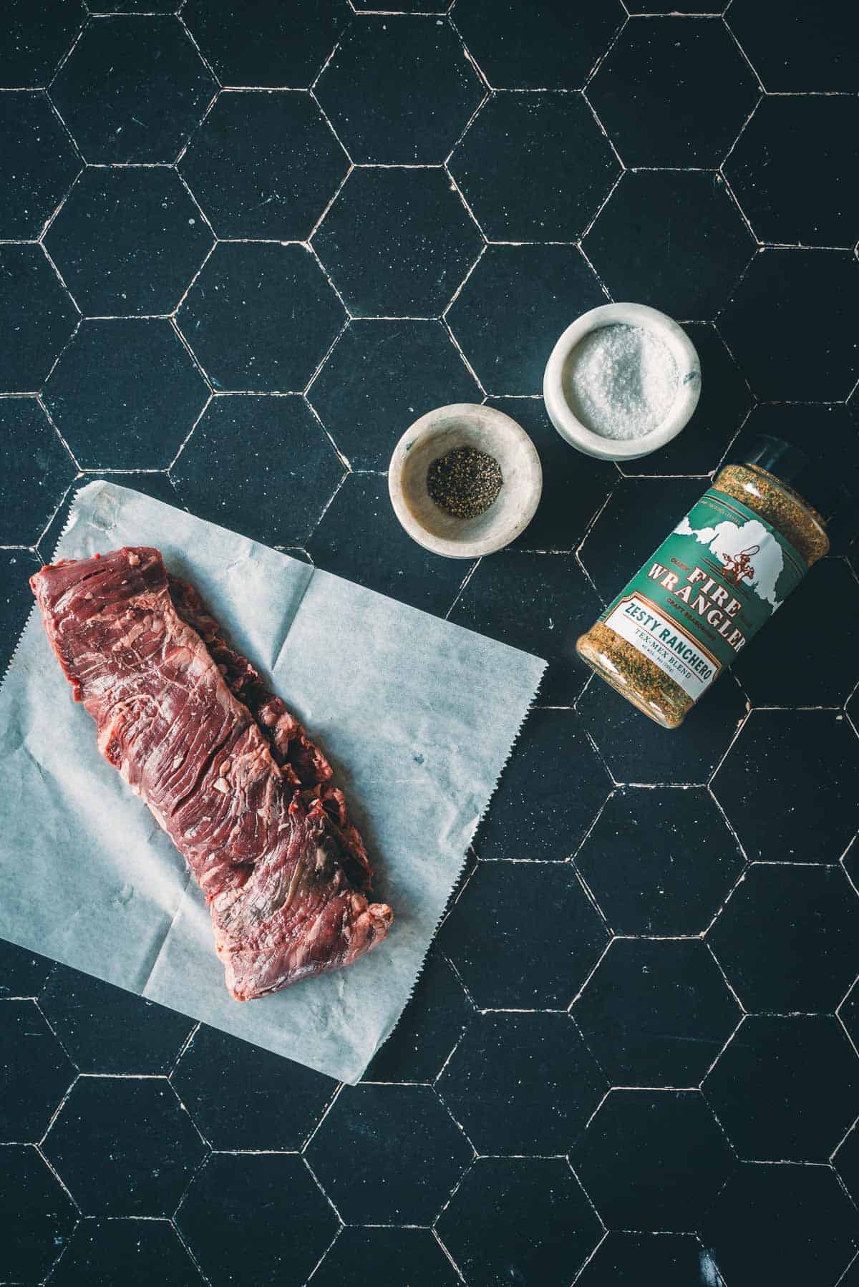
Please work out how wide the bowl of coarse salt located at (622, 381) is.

7.6 centimetres.

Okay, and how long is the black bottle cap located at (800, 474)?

5.8 centimetres.

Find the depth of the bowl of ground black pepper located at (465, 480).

49.5 centimetres.

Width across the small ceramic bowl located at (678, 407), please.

7.5 centimetres.

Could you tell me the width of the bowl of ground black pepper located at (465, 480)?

7.6 centimetres.

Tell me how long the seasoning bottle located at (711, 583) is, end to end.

14.0 centimetres.

